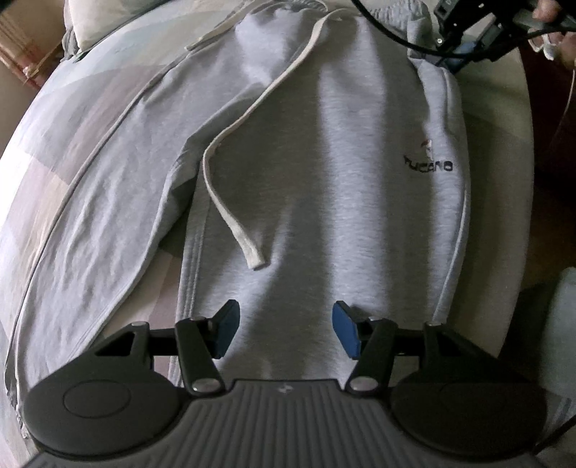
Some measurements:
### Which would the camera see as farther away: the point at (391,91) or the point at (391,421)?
the point at (391,91)

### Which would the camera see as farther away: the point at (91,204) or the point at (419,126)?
the point at (91,204)

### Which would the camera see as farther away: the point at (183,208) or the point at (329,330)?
the point at (183,208)

